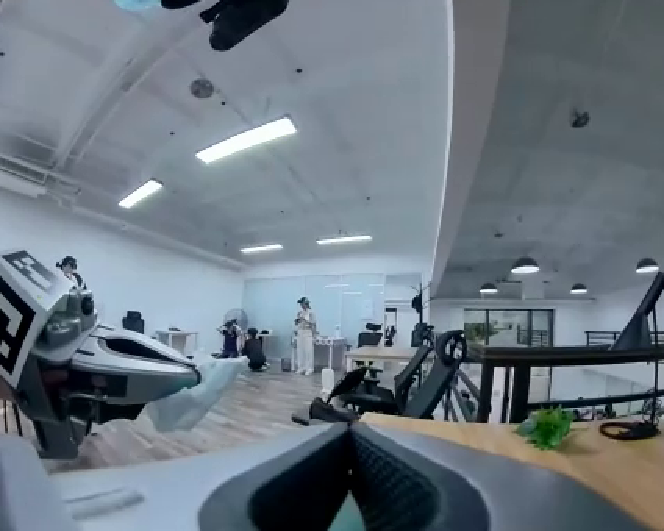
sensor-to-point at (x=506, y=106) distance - 7.2 feet
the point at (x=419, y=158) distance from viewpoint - 11.4 feet
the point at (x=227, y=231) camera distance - 20.5 feet
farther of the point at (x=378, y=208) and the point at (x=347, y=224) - The point at (x=347, y=224)
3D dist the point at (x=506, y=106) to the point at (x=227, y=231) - 21.0 feet
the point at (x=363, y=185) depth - 14.1 feet
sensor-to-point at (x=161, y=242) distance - 16.8 feet
